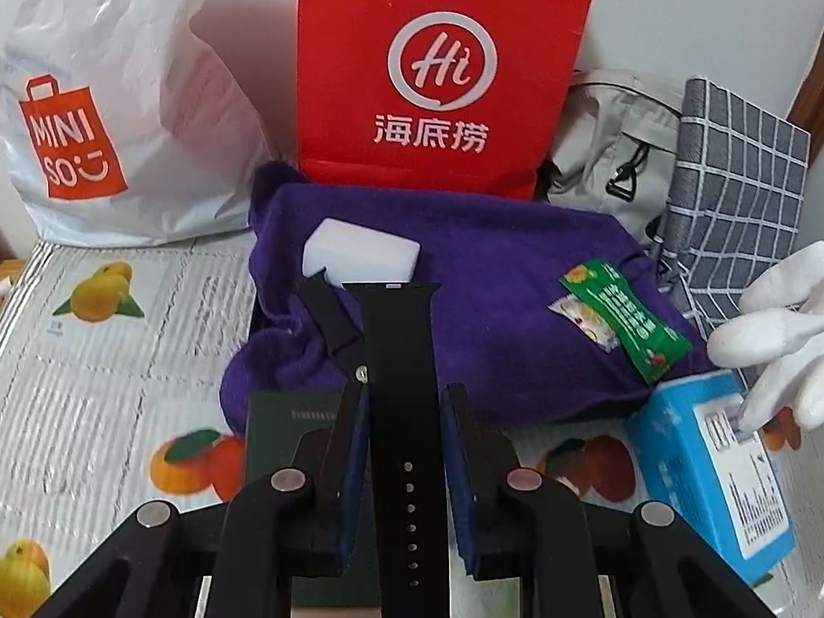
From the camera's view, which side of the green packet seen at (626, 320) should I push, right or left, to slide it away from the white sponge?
left

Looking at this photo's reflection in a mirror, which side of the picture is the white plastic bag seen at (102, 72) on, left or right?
right

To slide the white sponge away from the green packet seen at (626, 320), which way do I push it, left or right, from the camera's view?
left

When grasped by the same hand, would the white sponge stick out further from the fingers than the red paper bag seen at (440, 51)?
no

